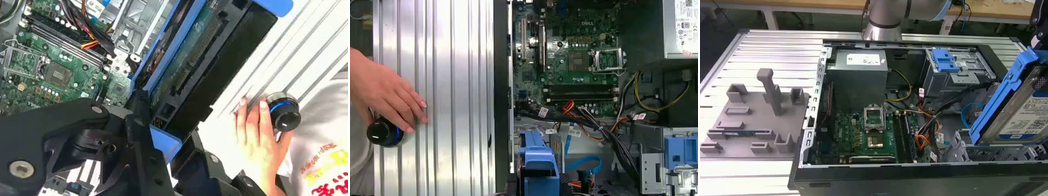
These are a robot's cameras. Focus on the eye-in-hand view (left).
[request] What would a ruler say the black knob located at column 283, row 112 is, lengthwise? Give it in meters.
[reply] About 0.078 meters.
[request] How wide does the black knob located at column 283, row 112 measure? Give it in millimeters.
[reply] roughly 50 millimeters
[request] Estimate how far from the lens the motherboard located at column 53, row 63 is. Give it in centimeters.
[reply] About 44.3 centimeters from the camera.
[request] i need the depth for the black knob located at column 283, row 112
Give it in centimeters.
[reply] Approximately 45.1 centimeters.
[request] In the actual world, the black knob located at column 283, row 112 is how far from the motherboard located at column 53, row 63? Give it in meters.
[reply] 0.425 meters or so.
